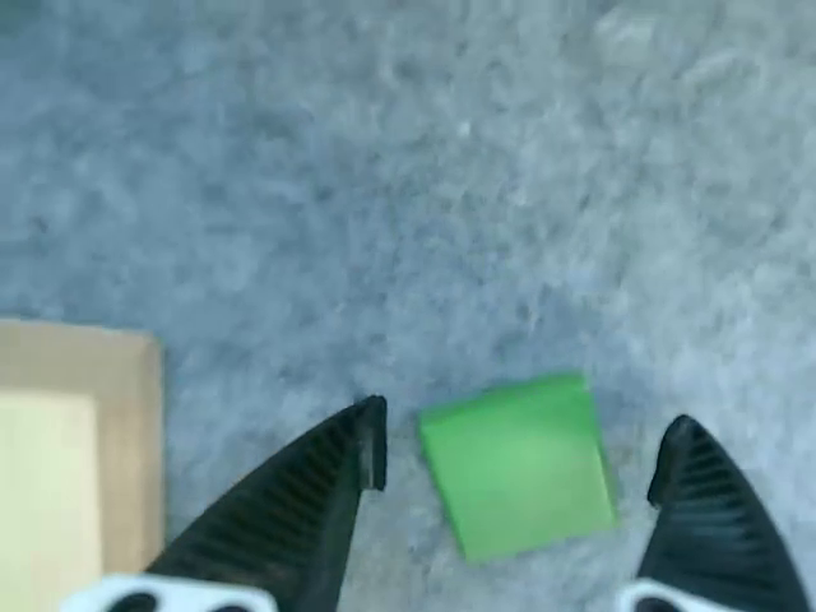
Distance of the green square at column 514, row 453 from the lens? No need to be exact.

12 cm

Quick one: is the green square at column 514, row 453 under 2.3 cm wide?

no

